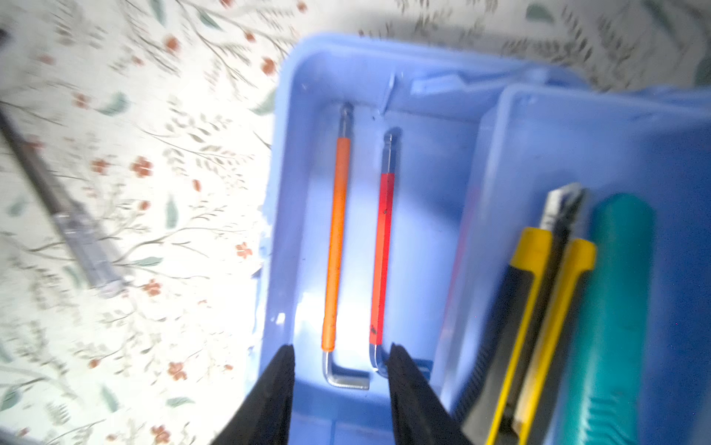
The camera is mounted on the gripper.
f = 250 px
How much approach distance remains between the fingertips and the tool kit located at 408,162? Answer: 0.127 m.
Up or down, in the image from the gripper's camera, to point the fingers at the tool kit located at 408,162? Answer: Up.
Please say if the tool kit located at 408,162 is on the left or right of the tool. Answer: Right.
